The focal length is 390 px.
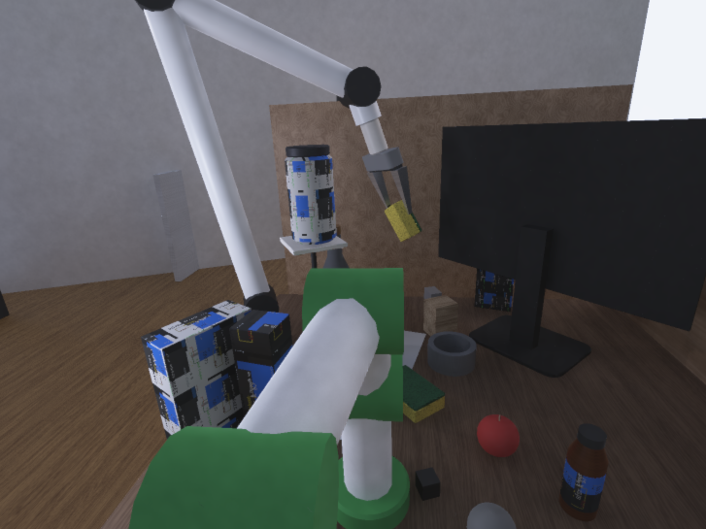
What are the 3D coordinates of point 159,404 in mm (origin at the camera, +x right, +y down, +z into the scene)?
(-303, 219, 609)

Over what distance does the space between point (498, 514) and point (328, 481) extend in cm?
34.0

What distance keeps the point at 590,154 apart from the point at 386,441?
0.60 metres

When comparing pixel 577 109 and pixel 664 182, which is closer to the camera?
pixel 664 182

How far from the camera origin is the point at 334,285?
0.36 metres

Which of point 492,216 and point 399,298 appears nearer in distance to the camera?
point 399,298

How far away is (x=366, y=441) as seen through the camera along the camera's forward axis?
0.47 meters

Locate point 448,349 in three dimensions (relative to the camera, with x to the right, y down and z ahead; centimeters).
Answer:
(21.4, 19.2, 87.7)

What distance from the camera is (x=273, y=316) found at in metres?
0.61

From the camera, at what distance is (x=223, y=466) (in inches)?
8.07

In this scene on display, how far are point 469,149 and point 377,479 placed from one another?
710 millimetres

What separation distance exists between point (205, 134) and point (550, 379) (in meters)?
0.83

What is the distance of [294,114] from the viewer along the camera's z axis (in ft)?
3.81

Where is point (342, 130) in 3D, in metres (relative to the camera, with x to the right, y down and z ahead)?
(-0.032, -0.401, 1.159)

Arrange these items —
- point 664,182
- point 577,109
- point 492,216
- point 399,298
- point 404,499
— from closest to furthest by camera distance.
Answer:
point 399,298, point 404,499, point 664,182, point 492,216, point 577,109

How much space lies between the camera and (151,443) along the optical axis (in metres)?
1.72

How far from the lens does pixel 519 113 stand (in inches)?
42.51

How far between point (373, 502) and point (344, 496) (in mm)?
39

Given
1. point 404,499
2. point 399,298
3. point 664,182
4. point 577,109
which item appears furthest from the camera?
point 577,109

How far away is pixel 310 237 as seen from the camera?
0.62 meters

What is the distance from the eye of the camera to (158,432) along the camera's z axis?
178.4 centimetres

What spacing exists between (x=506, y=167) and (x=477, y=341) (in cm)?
39.5
